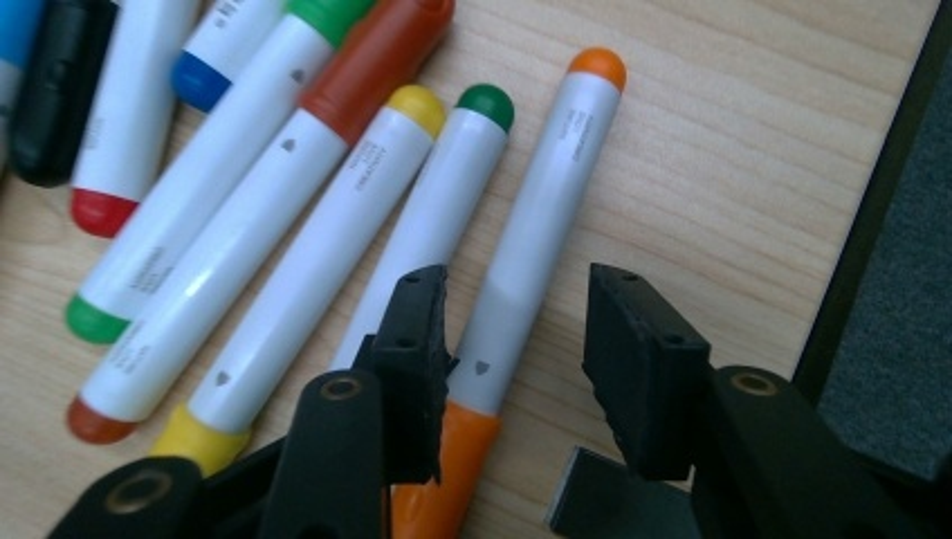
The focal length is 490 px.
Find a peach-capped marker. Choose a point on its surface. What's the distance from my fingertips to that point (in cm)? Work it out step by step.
Where the fingertips would meet: at (513, 297), depth ≈ 11.2 cm
Peach-capped marker: at (432, 504), depth ≈ 10.6 cm
Ahead = object depth - fingertip depth = 10.6 - 11.2 = -0.6 cm
Right of the fingertips ≈ -1.8 cm
Down from the fingertips ≈ 4.5 cm
Distance = sqrt(ahead^2 + right^2 + down^2) = sqrt((-0.6)^2 + (-1.8)^2 + 4.5^2) = 4.9 cm
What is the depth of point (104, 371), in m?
0.109
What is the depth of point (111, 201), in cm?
11.4
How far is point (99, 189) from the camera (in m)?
0.113
